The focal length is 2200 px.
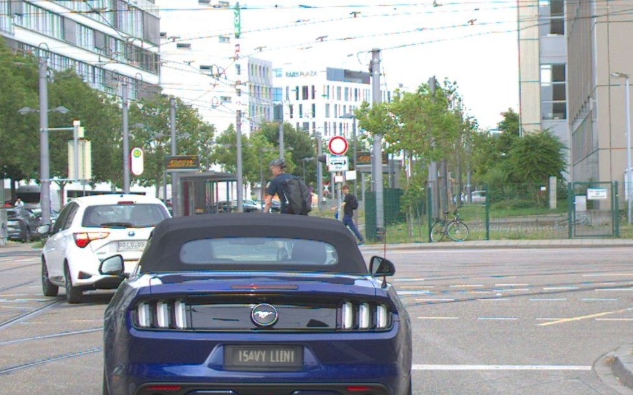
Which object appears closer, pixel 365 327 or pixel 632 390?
pixel 365 327

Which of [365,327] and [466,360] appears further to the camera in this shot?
[466,360]

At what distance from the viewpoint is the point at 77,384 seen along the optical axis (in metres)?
17.5

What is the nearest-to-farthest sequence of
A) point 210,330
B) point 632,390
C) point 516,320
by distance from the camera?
point 210,330 → point 632,390 → point 516,320

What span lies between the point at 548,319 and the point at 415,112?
4622 centimetres

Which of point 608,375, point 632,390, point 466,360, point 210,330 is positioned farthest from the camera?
point 466,360

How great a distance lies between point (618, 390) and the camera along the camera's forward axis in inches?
675

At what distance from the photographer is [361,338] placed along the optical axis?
41.0 feet

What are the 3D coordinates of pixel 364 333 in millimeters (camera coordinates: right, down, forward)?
(273, 771, 12596)

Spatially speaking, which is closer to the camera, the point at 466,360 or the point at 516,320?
the point at 466,360

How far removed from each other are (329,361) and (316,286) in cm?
59

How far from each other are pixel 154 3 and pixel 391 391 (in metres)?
33.8

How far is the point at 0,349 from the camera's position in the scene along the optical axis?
21.1 m

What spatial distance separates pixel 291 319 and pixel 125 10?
33.9 metres

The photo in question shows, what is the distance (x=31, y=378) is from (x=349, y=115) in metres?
48.8

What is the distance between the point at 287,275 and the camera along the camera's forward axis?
42.8 feet

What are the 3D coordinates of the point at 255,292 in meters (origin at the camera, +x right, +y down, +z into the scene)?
(-0.35, 0.54, 12.59)

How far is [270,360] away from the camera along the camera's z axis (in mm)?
12593

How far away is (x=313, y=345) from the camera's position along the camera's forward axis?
12.5 meters

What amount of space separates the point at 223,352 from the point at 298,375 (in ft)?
1.44

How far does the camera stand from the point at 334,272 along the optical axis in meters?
13.0

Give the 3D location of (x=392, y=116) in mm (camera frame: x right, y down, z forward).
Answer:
(2463, -2626, 71777)

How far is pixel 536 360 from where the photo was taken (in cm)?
1995
